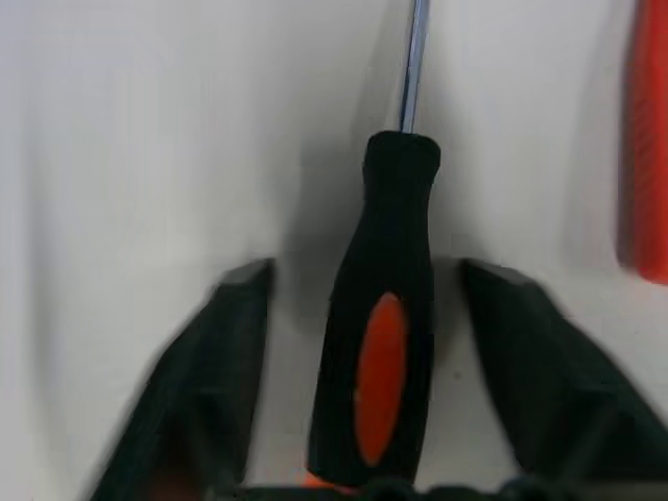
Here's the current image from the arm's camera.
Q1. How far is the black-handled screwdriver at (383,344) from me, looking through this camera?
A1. 3 in.

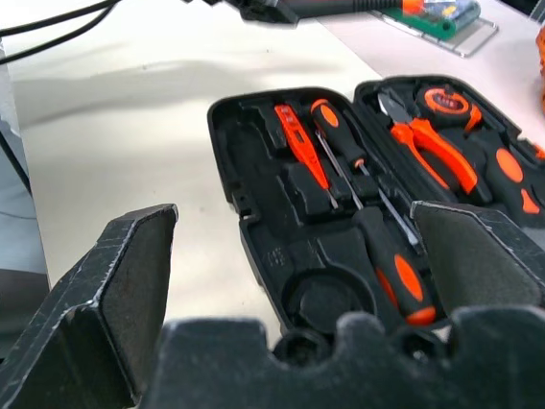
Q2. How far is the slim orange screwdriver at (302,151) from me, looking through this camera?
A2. 12 in.

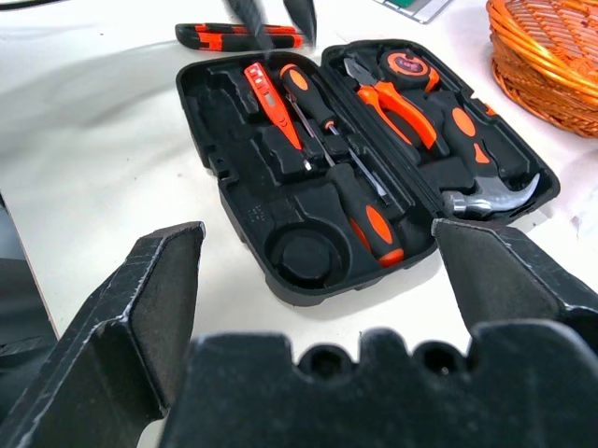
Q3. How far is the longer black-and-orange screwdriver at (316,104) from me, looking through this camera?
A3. 13 in.

